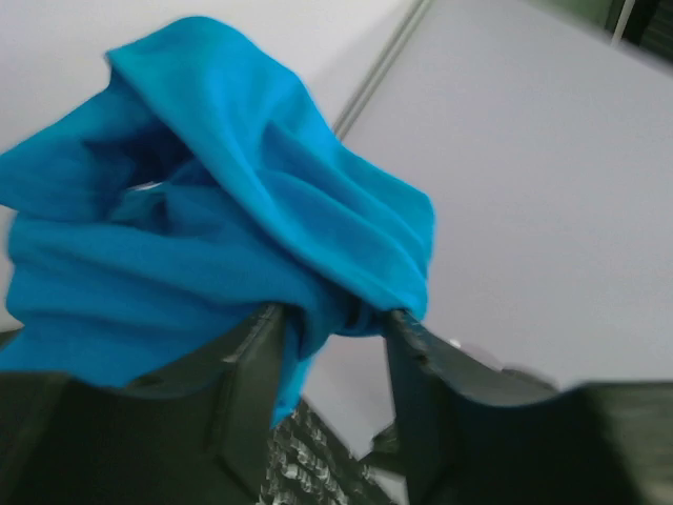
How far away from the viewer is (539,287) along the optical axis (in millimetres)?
777

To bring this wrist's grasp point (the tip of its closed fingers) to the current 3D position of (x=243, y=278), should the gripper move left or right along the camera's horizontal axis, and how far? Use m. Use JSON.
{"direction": "left", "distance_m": 0.028}

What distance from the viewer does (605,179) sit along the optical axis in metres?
0.741

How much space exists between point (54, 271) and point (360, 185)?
0.112 metres

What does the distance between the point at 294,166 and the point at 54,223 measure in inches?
3.35

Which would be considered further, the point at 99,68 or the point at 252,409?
the point at 99,68

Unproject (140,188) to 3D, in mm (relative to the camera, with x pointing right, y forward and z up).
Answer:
(-74, 152, 25)

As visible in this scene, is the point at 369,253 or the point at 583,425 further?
the point at 369,253

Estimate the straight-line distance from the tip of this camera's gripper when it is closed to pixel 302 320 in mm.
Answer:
15

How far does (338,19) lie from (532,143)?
431 millimetres

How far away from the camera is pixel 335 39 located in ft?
2.471

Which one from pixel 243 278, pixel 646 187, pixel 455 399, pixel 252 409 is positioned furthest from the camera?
pixel 646 187

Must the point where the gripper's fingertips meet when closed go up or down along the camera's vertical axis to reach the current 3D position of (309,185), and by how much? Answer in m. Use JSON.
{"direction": "up", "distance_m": 0.044}

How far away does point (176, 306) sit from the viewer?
13.4 centimetres

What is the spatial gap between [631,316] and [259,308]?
809mm

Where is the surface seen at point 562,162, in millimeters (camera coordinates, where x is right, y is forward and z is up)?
(422, 767, 177)

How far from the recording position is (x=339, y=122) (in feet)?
3.106

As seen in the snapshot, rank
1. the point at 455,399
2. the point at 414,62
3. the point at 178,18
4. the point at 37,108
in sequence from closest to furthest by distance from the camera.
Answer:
1. the point at 455,399
2. the point at 37,108
3. the point at 178,18
4. the point at 414,62

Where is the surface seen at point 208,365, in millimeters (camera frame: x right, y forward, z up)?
(-27, 84, -22)

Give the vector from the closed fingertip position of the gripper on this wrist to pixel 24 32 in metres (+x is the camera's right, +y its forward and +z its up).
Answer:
(-0.323, 0.273, 0.252)

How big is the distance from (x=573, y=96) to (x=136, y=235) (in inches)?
33.95

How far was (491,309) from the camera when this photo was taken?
31.91 inches

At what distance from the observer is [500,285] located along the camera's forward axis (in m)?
0.805

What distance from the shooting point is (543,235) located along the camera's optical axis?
777 millimetres

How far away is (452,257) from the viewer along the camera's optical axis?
2.776ft

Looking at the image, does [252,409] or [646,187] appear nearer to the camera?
[252,409]

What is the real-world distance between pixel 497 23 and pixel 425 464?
0.951 meters
